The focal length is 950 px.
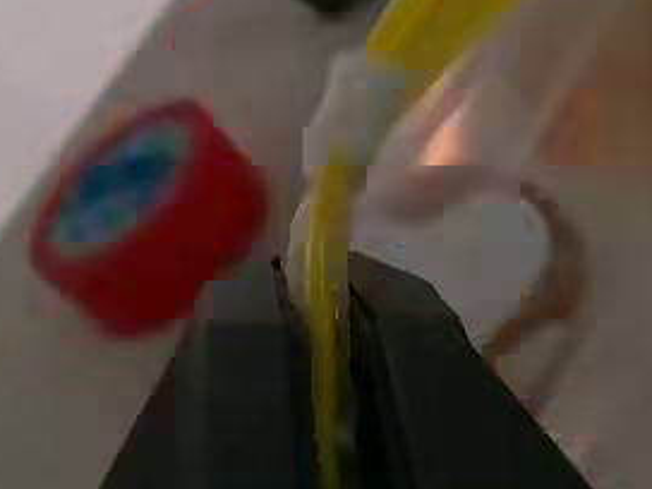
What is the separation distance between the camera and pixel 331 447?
76 millimetres

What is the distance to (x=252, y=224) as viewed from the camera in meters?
0.444

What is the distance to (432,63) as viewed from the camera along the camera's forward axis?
80 mm

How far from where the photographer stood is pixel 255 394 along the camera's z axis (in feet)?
0.228

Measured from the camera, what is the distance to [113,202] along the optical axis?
1.493ft

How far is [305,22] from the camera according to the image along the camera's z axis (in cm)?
54.8

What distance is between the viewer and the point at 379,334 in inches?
2.96

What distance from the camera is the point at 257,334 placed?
0.246 ft
